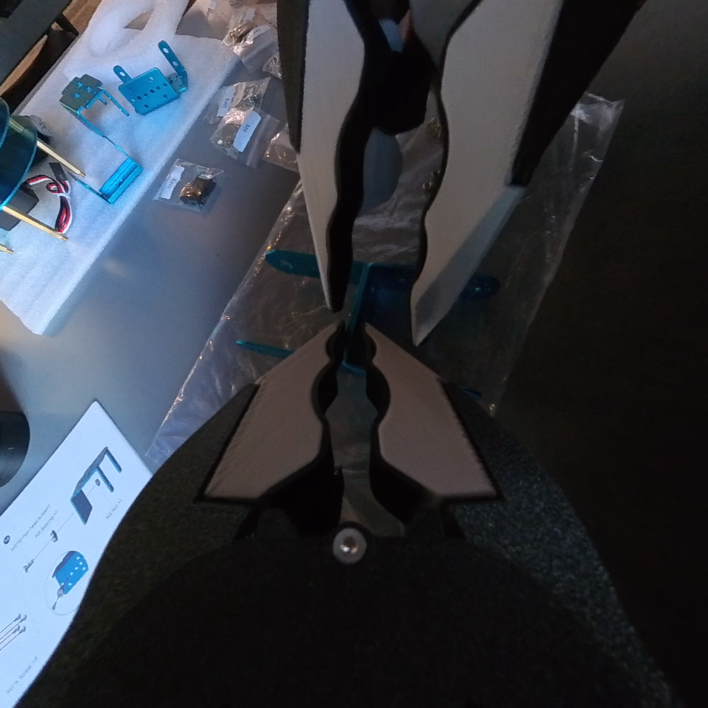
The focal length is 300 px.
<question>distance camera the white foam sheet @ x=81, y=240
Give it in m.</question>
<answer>0.259 m</answer>
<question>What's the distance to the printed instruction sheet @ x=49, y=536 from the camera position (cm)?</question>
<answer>19.2 cm</answer>
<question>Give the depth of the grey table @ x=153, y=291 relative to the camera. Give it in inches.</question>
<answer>8.9 in</answer>
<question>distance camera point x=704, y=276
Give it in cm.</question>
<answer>13.4 cm</answer>
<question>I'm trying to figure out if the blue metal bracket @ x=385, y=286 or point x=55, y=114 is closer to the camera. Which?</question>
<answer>The blue metal bracket @ x=385, y=286</answer>
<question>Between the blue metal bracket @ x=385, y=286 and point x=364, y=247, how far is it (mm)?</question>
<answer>35 mm</answer>
